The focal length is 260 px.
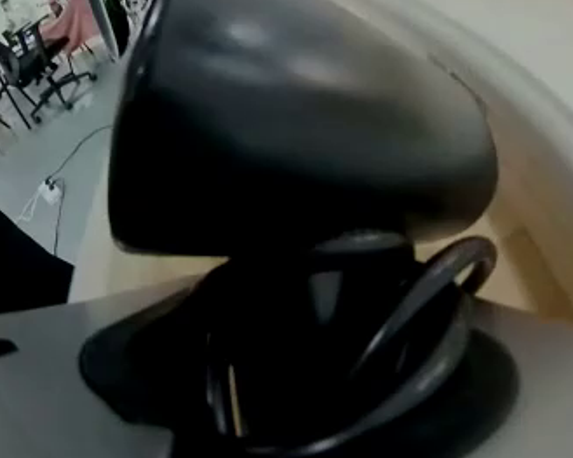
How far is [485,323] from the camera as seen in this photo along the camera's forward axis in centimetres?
6.6

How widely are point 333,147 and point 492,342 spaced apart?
0.219 feet

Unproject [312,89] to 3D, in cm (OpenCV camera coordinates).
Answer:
(0.7, -3.4, 5.9)

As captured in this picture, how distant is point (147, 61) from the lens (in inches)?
1.65

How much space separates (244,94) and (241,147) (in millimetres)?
12

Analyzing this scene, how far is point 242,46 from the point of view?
0.163 feet

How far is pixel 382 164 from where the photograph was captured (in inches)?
2.92

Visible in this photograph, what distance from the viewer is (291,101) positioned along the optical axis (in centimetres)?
5.7

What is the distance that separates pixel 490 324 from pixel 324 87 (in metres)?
0.08

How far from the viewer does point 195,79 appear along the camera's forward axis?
1.86 inches

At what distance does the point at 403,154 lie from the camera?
77 mm

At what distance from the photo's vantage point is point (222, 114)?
0.05m

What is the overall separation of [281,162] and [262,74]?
0.02 metres

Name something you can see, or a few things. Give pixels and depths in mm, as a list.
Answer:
- hair dryer (288, 103): 57 mm

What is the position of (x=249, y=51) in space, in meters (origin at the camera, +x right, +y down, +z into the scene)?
(-0.009, -0.040, 0.051)
